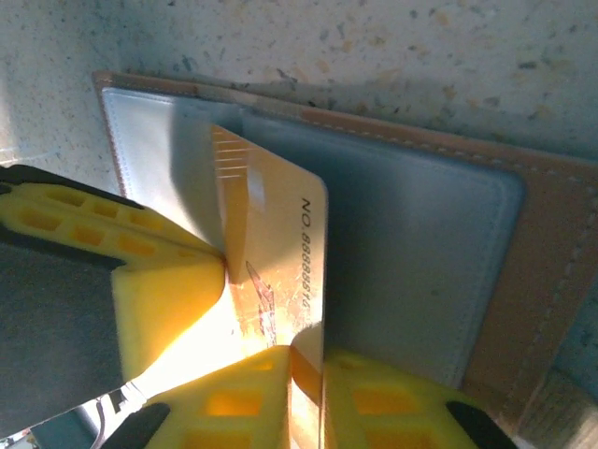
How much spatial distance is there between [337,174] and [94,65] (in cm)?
12.3

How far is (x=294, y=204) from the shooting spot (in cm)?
7.7

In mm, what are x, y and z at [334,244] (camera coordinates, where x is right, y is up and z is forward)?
(8, -4, 92)

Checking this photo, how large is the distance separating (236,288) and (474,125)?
8.3cm

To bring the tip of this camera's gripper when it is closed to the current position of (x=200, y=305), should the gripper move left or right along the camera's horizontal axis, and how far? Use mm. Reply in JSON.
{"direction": "left", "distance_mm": 32}

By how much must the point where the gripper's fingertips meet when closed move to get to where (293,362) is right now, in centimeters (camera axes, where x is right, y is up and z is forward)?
(-0.3, -0.1, 0.3)

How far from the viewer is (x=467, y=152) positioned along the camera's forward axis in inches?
2.59

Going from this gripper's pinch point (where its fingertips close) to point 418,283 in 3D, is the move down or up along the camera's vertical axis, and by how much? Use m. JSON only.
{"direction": "up", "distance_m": 0.022}

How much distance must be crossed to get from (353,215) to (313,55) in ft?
0.119

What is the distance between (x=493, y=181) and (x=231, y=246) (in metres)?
0.075

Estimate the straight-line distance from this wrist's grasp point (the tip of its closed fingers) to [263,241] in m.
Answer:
0.033

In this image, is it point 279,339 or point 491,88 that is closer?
point 491,88

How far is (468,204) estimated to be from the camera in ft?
0.218

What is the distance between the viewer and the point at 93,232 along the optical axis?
98 mm

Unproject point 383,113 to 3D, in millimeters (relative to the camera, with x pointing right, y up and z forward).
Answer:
(17, 23, 74)

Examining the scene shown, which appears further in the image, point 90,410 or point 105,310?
point 90,410

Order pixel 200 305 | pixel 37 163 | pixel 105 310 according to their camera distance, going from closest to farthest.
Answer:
pixel 105 310 → pixel 200 305 → pixel 37 163

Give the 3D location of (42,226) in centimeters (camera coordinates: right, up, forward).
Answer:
(-6.5, 0.0, 9.2)

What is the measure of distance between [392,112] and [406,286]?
0.123 ft

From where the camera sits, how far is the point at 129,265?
0.293 ft

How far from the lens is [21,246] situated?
77 millimetres

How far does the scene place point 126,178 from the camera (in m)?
0.152

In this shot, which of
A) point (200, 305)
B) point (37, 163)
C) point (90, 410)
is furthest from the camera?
point (90, 410)

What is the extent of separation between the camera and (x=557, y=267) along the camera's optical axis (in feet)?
0.203

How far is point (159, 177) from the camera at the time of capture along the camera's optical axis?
134 mm

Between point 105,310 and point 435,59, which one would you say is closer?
point 435,59

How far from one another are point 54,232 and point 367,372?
0.080m
